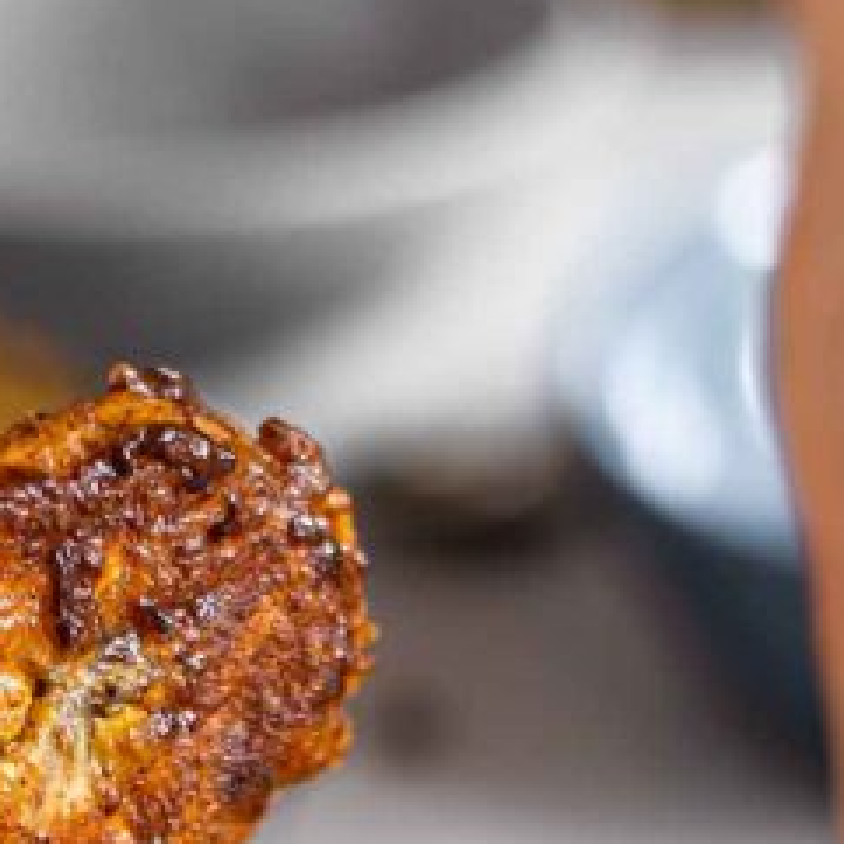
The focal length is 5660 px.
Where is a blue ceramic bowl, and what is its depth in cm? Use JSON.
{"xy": [702, 425], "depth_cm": 72.4}
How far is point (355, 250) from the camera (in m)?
0.743
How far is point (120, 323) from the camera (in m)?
0.757
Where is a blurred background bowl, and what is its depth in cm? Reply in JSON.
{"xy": [96, 50], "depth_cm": 84.8}
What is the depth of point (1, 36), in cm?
84.9
